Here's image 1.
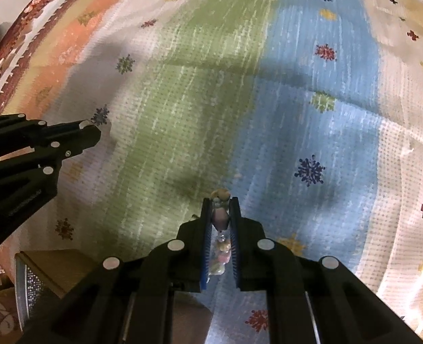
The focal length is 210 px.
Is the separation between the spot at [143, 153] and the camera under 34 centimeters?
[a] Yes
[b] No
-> a
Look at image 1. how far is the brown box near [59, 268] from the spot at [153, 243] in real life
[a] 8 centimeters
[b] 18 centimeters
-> a
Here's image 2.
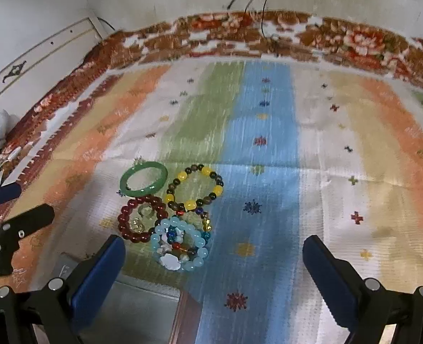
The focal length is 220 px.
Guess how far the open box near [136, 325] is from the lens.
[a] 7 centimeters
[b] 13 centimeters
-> b
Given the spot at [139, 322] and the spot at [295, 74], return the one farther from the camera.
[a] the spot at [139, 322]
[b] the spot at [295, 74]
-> b
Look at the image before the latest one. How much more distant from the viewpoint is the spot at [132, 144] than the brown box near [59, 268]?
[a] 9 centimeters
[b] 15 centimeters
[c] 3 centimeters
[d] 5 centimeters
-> d
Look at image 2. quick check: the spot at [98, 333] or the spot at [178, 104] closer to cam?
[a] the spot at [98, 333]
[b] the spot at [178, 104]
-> a
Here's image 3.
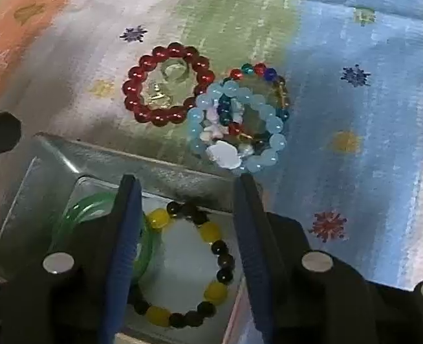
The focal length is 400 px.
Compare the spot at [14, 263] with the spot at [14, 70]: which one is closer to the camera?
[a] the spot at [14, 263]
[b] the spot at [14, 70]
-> a
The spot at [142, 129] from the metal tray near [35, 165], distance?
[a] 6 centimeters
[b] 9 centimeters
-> b
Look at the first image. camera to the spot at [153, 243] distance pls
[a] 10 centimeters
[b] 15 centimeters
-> b
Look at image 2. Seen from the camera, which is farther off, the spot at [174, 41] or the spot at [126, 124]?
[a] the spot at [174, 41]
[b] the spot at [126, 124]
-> a
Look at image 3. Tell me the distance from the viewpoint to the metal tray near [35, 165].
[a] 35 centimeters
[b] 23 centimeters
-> b
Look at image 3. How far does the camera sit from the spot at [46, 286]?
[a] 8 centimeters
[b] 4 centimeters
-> a
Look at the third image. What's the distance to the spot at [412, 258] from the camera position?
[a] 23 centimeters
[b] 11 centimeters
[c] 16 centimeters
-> a
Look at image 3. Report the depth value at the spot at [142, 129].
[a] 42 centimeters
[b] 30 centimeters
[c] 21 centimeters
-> b
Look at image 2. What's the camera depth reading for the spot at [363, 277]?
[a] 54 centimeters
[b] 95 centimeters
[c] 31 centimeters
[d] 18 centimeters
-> d
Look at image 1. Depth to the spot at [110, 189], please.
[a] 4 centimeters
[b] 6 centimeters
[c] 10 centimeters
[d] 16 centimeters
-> d
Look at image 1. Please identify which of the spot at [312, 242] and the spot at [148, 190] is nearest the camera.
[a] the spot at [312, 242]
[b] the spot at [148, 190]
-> a
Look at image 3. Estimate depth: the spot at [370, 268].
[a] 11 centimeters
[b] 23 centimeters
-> b
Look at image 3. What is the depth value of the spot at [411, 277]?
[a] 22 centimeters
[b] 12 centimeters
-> a
